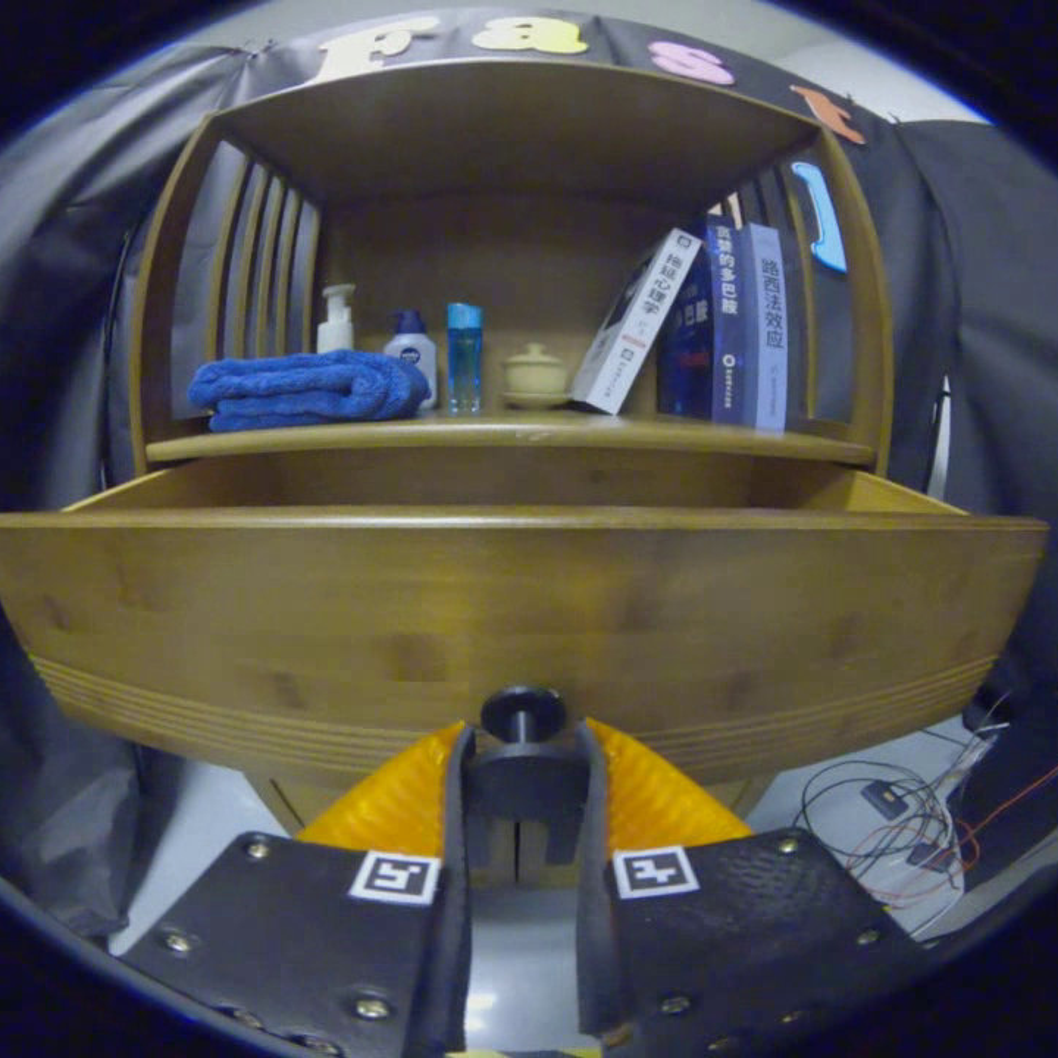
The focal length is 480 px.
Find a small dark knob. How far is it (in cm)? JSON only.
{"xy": [525, 714], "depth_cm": 14.3}
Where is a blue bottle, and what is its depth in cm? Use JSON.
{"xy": [466, 318], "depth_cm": 46.9}
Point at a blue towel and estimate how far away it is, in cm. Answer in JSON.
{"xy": [310, 387], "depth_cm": 30.1}
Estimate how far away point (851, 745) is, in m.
0.175
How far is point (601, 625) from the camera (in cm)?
14.5
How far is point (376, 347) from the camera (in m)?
0.562
